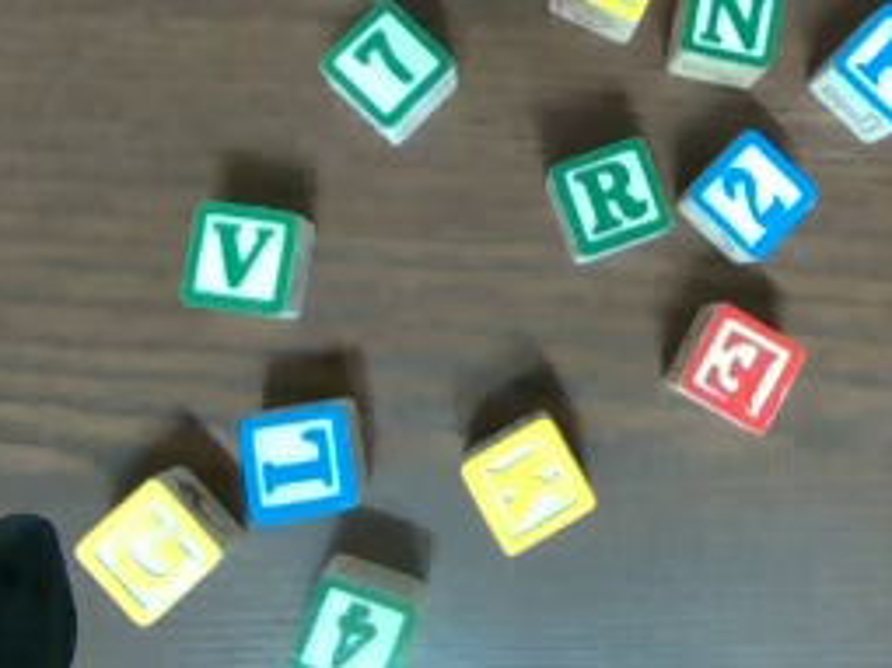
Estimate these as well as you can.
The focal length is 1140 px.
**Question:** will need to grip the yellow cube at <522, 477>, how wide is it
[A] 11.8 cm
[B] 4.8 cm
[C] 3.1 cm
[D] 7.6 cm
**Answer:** C

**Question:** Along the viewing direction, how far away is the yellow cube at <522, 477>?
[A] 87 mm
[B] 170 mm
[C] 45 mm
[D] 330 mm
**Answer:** D

